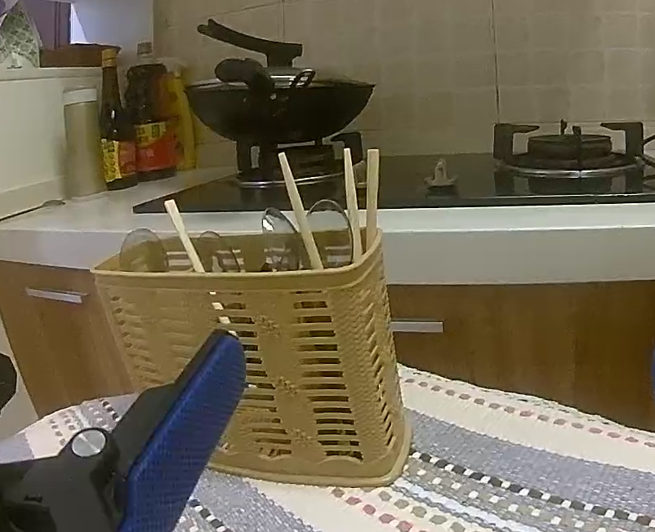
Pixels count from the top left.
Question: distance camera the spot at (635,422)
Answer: 17.2 inches

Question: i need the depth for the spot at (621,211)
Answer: 16.3 inches

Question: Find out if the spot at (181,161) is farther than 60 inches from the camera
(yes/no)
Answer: no

